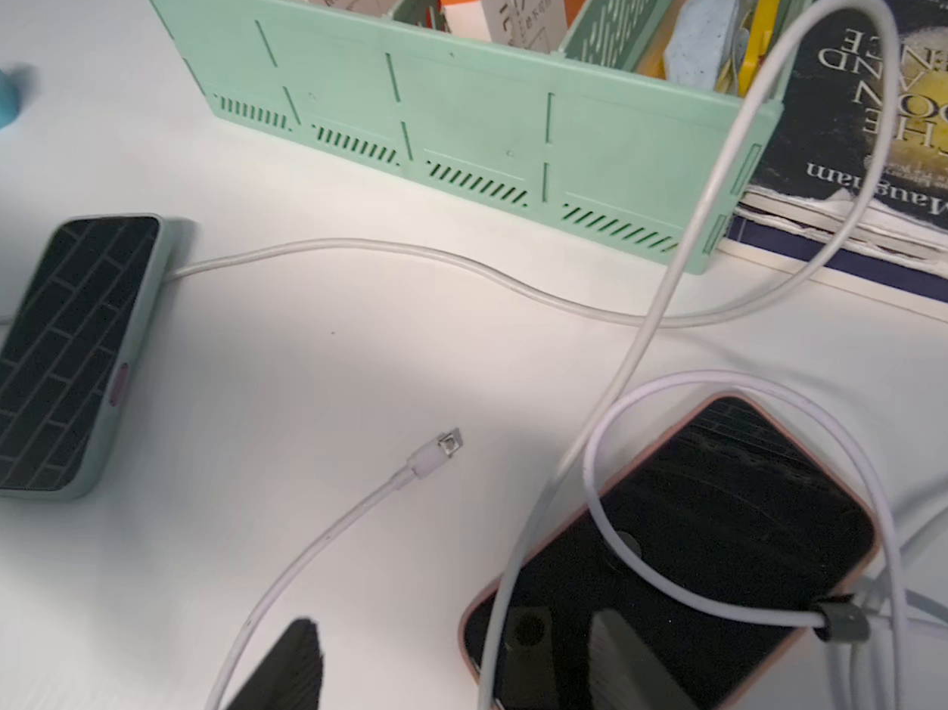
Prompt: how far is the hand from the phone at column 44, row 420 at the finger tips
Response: It's 24.8cm.

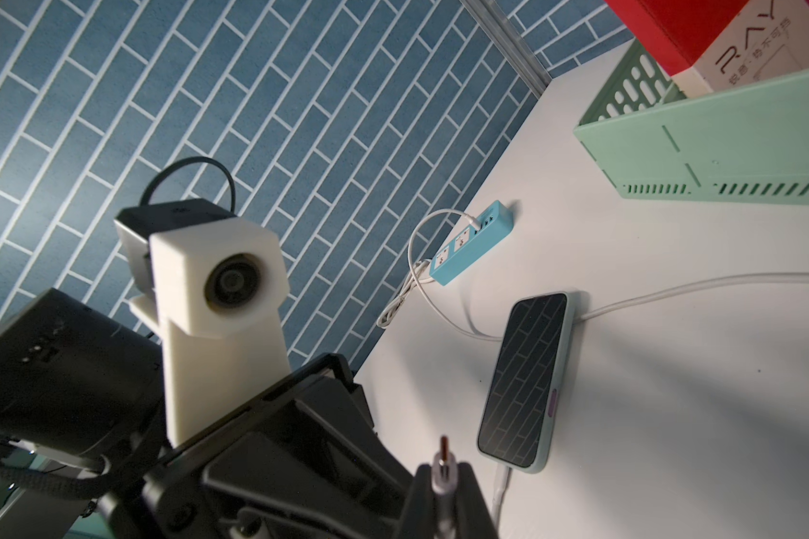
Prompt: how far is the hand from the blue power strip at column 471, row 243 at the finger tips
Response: It's 41.3cm.

